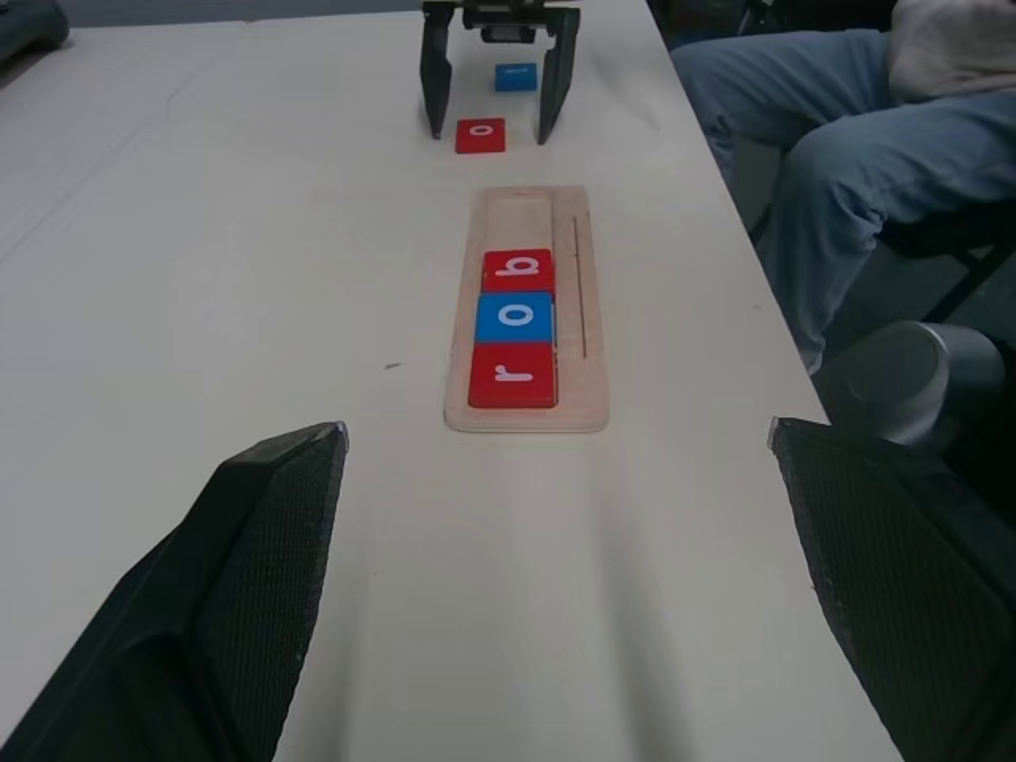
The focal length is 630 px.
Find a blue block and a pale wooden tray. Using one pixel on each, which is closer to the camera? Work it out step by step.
Blue block: at (510, 318), depth ≈ 24.5 cm
Pale wooden tray: at (513, 218), depth ≈ 30.6 cm
Depths: 24.5 < 30.6
Closer to the camera: blue block
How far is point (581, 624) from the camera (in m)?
0.17
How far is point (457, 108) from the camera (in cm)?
40.1
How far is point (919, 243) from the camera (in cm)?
89.5
